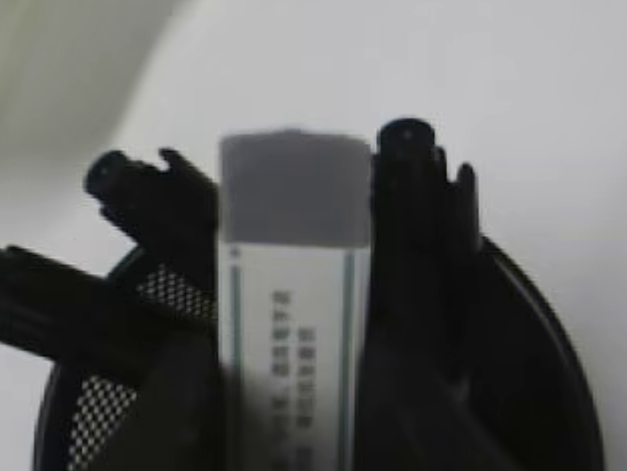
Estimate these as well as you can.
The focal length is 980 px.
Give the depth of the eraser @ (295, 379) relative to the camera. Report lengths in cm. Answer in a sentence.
The estimated depth of the eraser @ (295, 379) from the camera is 10.7cm.
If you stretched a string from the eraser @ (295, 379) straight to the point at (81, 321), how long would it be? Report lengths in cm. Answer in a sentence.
From the eraser @ (295, 379) to the point at (81, 321) it is 4.1cm.
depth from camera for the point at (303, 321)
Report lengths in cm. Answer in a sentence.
The camera is separated from the point at (303, 321) by 10.4cm.
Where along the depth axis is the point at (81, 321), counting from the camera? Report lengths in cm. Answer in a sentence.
Looking through the camera, the point at (81, 321) is about 13.4cm away.
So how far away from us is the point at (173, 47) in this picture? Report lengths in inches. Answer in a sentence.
The point at (173, 47) has a depth from the camera of 10.5in.
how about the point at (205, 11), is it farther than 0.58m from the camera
no
